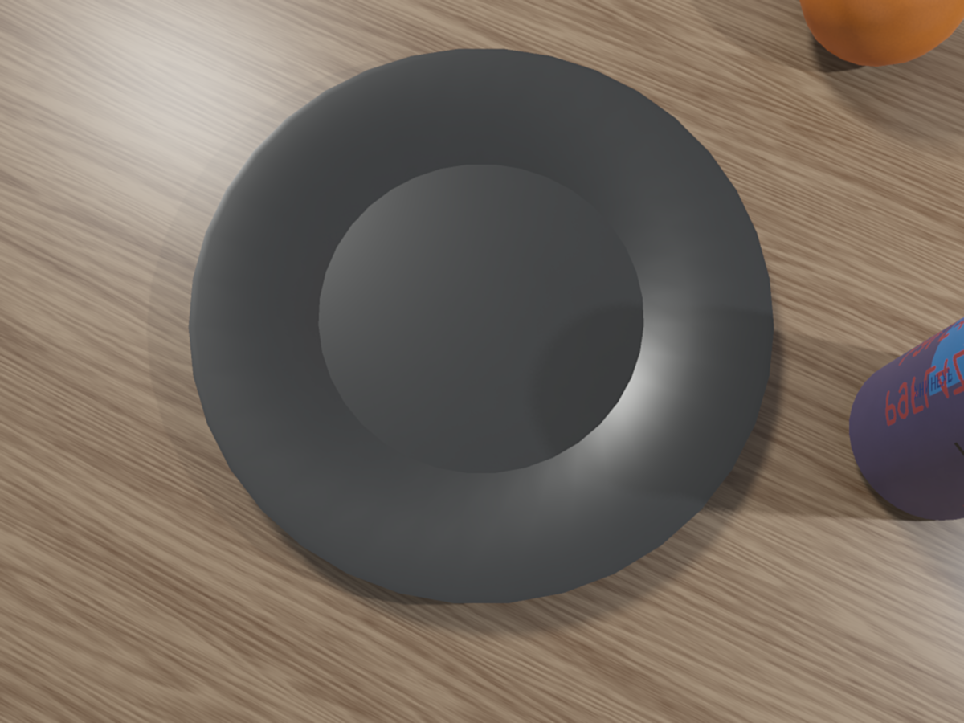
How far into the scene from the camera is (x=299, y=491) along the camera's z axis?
344mm

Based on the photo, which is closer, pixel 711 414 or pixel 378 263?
pixel 711 414

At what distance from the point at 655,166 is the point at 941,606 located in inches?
8.02

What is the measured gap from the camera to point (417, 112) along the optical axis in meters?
0.389

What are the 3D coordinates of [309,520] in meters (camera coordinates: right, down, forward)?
(-0.064, 0.059, 0.340)

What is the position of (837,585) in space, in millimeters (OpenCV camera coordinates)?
(135, 85, 348)

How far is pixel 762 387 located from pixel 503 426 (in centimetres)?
10.1

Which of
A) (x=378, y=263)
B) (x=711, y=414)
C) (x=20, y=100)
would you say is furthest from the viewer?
(x=20, y=100)

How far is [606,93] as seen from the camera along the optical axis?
0.387 meters

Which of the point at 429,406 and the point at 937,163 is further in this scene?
the point at 937,163

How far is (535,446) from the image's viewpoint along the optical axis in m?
0.358

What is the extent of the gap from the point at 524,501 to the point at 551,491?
0.036 ft

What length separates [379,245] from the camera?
1.248 feet

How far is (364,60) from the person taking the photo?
40.8cm

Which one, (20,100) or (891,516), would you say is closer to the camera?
(891,516)

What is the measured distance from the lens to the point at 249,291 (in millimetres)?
367

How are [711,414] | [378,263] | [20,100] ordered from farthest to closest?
[20,100], [378,263], [711,414]

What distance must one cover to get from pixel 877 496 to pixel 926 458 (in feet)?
0.184

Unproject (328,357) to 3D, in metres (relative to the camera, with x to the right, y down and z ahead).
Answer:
(-0.061, -0.001, 0.367)

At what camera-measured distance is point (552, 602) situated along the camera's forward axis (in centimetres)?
34.6

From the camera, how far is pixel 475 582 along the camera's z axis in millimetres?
334

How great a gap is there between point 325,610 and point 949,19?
1.098 ft

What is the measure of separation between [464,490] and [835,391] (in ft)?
0.504
